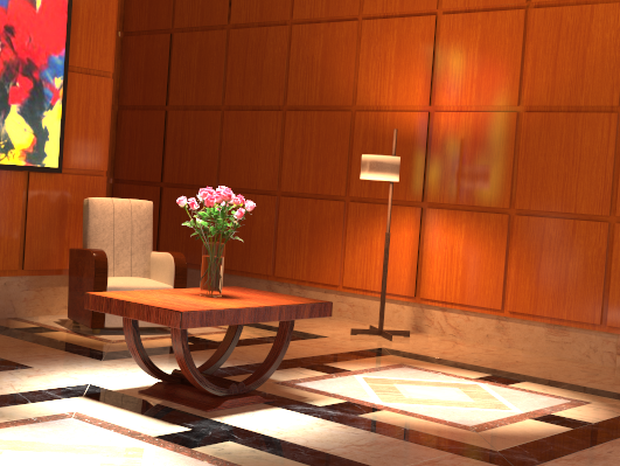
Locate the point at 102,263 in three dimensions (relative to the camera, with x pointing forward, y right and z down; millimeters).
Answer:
(7270, -1477, 217)

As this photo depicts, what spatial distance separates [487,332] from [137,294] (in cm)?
387

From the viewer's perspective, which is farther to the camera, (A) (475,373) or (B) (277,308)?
(A) (475,373)

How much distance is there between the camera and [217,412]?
16.9ft

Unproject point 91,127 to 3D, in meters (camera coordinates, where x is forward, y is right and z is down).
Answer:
(8.16, -1.75, -0.84)

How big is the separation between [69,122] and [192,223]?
290 centimetres

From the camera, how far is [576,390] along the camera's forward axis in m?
6.64

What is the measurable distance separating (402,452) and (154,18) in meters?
7.24

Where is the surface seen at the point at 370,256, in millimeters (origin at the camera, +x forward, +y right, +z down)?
(9069, 522, 203)

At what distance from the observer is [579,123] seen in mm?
7897

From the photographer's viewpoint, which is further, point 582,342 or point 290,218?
point 290,218

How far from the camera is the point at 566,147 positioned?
313 inches

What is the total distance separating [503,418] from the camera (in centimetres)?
561

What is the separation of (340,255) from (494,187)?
1613 millimetres

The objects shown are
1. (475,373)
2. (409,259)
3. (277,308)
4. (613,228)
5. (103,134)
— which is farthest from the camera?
(409,259)

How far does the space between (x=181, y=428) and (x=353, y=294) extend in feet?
15.0

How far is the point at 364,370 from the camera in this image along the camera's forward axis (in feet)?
22.0

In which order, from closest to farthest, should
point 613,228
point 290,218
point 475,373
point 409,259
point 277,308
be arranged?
1. point 277,308
2. point 475,373
3. point 613,228
4. point 409,259
5. point 290,218

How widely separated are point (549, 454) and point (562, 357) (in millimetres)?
3189

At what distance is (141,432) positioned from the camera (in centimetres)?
464

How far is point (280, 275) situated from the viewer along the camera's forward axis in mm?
9699

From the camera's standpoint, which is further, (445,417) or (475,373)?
(475,373)

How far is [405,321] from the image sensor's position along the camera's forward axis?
8901 millimetres
